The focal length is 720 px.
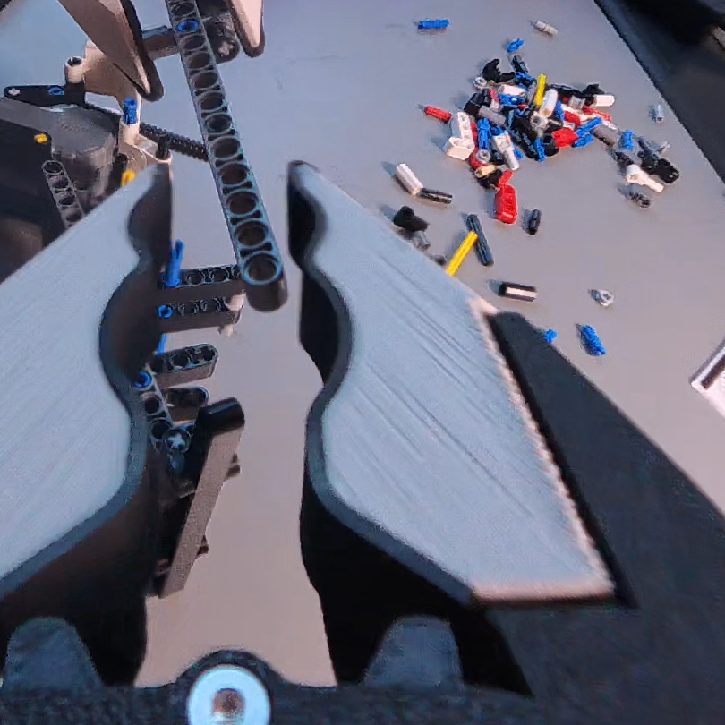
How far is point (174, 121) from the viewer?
326 millimetres

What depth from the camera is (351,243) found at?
0.361ft

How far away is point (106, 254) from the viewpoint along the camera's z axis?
0.100 meters

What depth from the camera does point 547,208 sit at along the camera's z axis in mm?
414

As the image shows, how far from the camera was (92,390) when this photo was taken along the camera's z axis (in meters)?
0.081

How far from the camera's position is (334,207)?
116 millimetres

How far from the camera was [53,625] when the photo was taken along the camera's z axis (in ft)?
0.199
